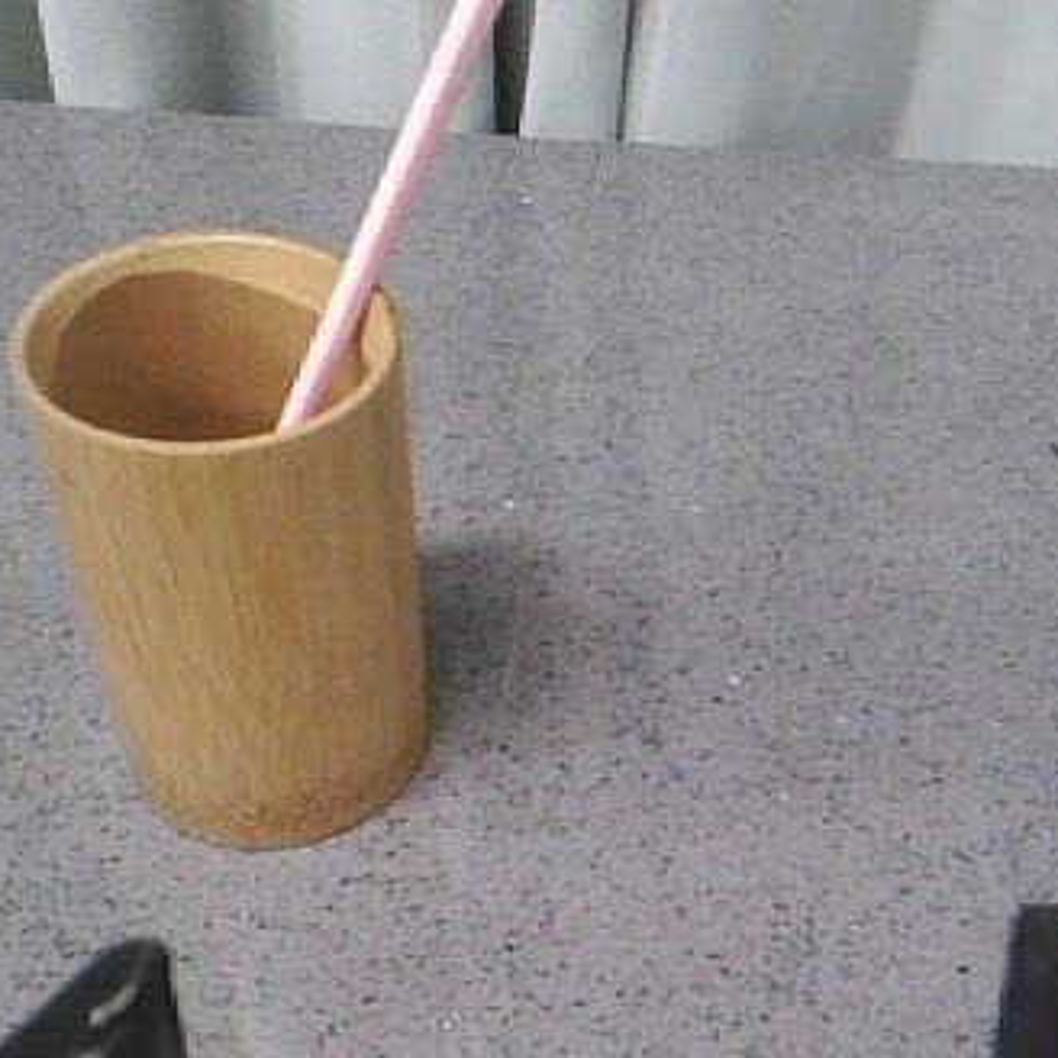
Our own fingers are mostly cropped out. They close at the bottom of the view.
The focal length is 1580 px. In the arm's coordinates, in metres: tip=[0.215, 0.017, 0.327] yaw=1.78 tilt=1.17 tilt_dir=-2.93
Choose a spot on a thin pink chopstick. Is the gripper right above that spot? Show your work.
Thin pink chopstick: at (356, 282)
Where the gripper would land: below the picture
Offset right in the picture ~ -0.053 m
Offset up in the picture ~ 0.233 m
Picture right, in the arm's axes = (cos(yaw), sin(yaw)) = (cos(1.78), sin(1.78)) = (-0.208, 0.978)
Picture up, in the arm's axes = (-sin(yaw), cos(yaw)) = (-0.978, -0.208)
Move = offset right * picture right + offset up * picture up = -0.053 * (-0.208, 0.978) + 0.233 * (-0.978, -0.208) = (-0.217, -0.100) m
Target = tip + move = (0.215, 0.017) + (-0.217, -0.100) = (-0.002, -0.083) m
Distance to move = sqrt((-0.217)**2 + (-0.100)**2) = 0.239 m
Lined up (within 0.02 m)? 0.239 >= 0.02, so no
